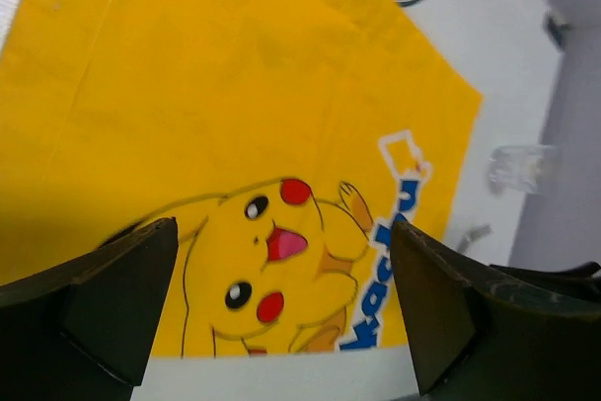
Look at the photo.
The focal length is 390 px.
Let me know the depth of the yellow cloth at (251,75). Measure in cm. 34.7 cm
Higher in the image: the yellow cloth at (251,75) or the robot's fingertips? the yellow cloth at (251,75)
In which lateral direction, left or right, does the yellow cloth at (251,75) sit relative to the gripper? left
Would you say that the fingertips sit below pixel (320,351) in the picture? no
